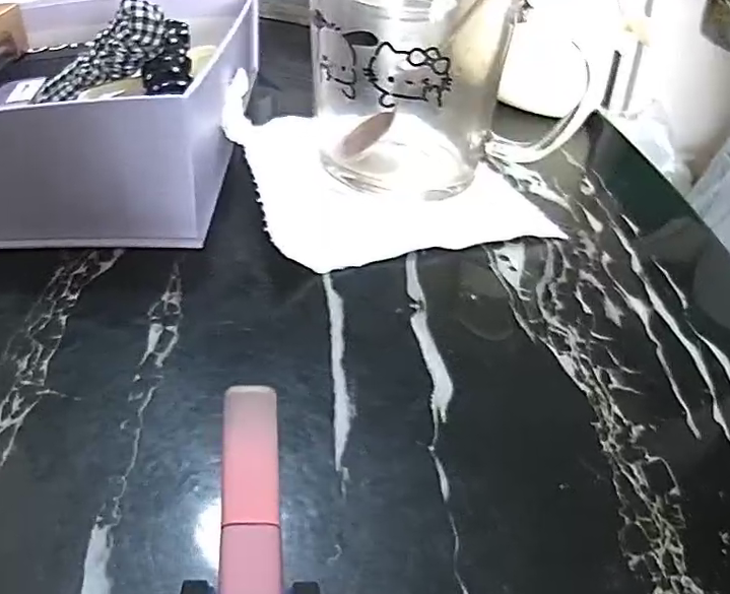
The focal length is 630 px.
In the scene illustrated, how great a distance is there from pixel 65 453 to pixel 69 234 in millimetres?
101

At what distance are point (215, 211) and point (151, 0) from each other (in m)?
0.21

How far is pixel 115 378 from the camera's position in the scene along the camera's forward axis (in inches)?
6.58

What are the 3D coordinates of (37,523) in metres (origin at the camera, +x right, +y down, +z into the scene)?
(-0.078, 0.052, 0.126)

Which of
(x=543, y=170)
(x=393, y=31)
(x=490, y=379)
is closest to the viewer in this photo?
(x=490, y=379)

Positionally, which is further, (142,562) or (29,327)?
(29,327)

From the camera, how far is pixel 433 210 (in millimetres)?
257

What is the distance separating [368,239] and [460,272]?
0.04m

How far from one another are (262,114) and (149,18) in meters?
0.09

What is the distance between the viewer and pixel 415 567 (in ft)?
0.43

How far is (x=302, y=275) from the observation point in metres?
0.21

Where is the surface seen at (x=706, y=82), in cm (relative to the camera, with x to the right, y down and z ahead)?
(117.7, -78.1, 183.2)

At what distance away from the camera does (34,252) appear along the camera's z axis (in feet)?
0.70

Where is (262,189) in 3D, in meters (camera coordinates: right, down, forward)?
(-0.036, -0.040, 0.227)

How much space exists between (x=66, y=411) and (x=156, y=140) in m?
0.10

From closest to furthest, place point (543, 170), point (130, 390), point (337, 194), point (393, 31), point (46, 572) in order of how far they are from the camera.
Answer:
1. point (46, 572)
2. point (130, 390)
3. point (393, 31)
4. point (337, 194)
5. point (543, 170)

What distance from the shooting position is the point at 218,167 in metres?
0.25

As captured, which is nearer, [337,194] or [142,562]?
[142,562]

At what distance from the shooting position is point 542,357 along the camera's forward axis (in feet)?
0.65

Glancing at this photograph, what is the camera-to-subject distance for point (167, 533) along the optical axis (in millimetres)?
130

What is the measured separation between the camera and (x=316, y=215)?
0.802 ft

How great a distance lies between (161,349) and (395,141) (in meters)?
0.12

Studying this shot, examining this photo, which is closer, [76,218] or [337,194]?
[76,218]
